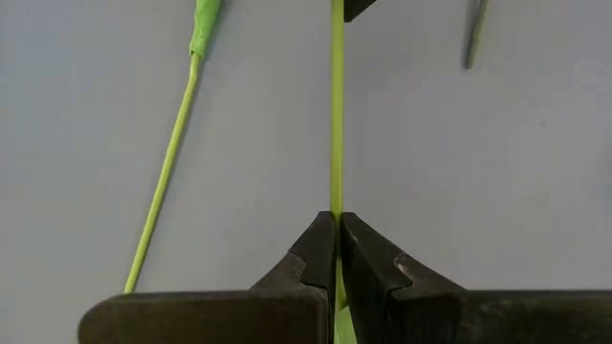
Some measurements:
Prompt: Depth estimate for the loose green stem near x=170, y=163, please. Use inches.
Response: Estimated at 7.3 inches.

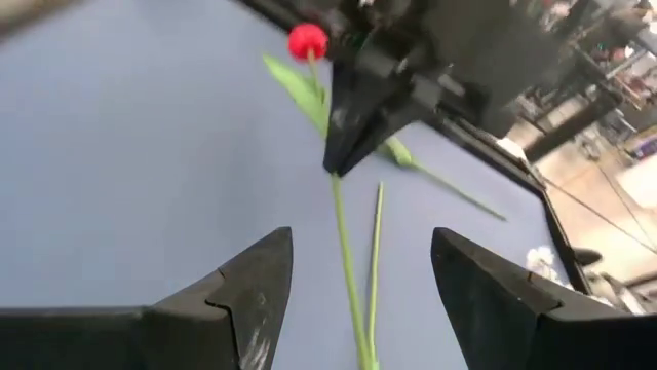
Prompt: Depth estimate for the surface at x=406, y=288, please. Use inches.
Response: Estimated at 12.6 inches.

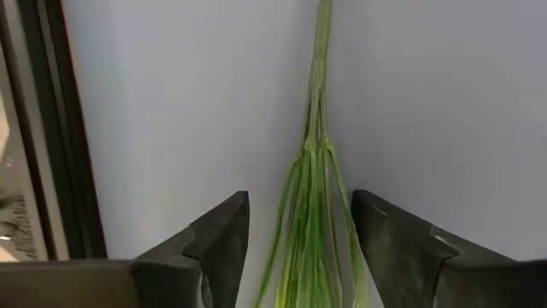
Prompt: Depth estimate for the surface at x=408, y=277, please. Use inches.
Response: Estimated at 2.7 inches.

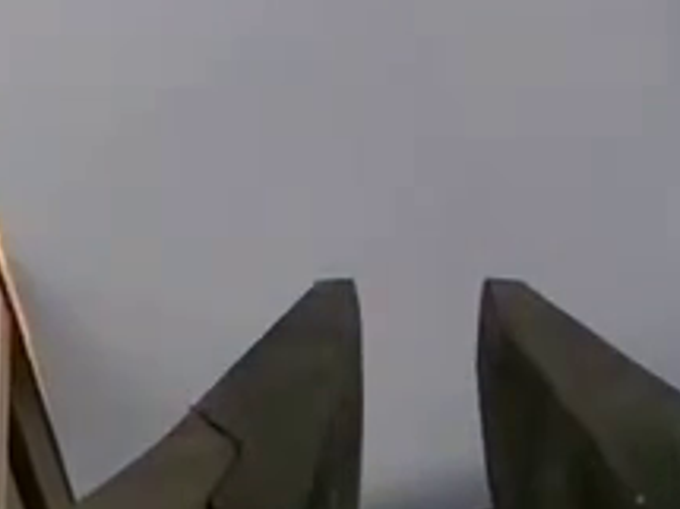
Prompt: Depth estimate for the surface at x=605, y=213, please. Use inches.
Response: Estimated at 9.9 inches.

